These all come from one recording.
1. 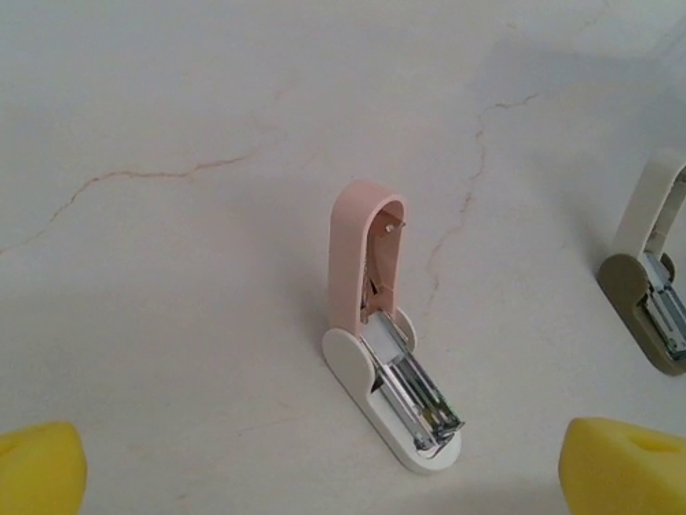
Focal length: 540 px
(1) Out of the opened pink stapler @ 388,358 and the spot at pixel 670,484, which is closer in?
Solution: Pretty sure it's the spot at pixel 670,484.
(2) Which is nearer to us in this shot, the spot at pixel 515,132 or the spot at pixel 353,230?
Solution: Closer: the spot at pixel 353,230
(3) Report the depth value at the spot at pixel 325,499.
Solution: Close to 18.7 cm.
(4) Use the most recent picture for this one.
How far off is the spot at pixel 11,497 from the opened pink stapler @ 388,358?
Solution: approx 14.3 cm
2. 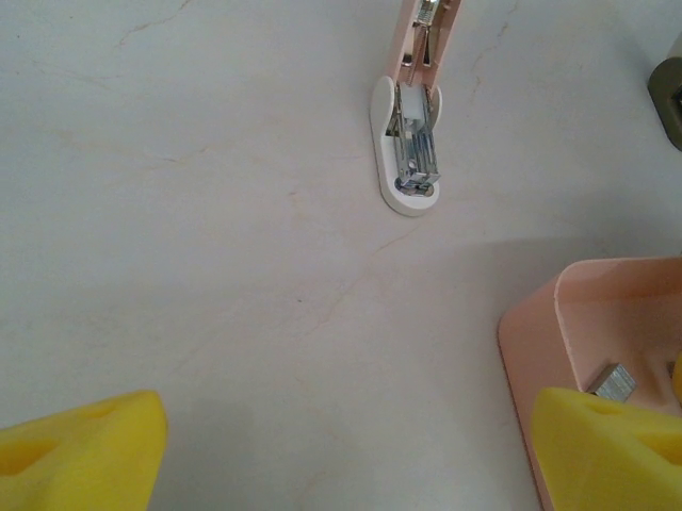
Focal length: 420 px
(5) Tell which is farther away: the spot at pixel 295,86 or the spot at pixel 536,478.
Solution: I'd go with the spot at pixel 295,86.
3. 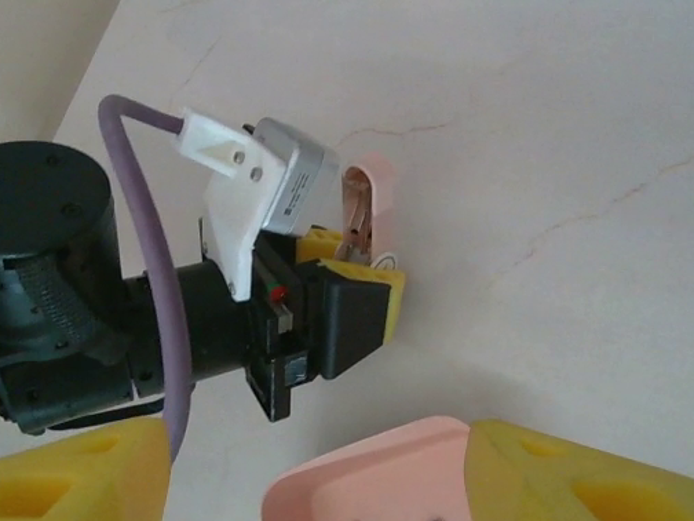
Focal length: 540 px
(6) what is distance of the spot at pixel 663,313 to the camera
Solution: Its depth is about 27.7 cm.
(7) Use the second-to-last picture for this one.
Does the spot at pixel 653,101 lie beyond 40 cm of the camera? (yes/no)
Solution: no
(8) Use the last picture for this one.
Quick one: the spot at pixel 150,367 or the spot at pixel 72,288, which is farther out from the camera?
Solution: The spot at pixel 150,367 is the more distant one.
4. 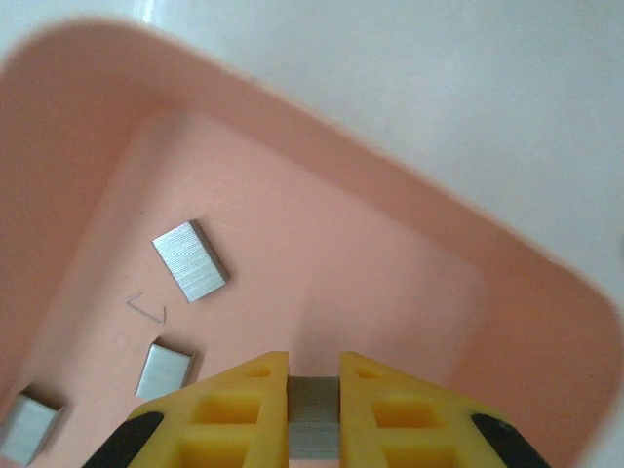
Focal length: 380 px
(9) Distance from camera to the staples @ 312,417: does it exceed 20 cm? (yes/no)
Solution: no
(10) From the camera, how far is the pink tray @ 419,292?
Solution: It's about 10.9 cm away.
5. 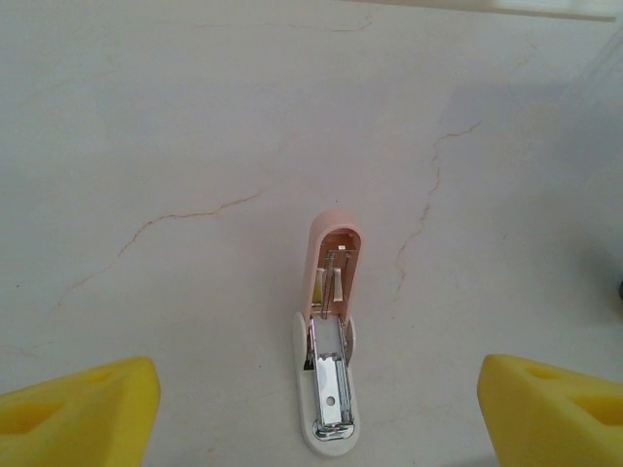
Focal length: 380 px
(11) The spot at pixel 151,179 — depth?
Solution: Around 24.6 cm.
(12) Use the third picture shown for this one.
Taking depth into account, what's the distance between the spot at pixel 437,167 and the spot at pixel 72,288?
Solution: About 25.1 cm.
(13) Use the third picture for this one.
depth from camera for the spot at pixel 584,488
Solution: It's roughly 7.2 cm from the lens.
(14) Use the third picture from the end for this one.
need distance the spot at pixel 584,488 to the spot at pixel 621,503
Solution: About 0.7 cm apart.
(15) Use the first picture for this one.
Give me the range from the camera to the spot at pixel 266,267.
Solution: 22.6 cm.
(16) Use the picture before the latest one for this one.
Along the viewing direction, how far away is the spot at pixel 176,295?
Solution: Roughly 10.7 cm.
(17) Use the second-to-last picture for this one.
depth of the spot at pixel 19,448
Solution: I'd say 11.0 cm.
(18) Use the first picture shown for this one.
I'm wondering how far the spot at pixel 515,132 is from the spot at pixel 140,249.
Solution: roughly 24.7 cm
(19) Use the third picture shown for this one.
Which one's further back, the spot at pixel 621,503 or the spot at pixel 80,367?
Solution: My answer is the spot at pixel 80,367.
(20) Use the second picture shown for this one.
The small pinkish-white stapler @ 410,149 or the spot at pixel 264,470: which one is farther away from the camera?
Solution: My answer is the small pinkish-white stapler @ 410,149.
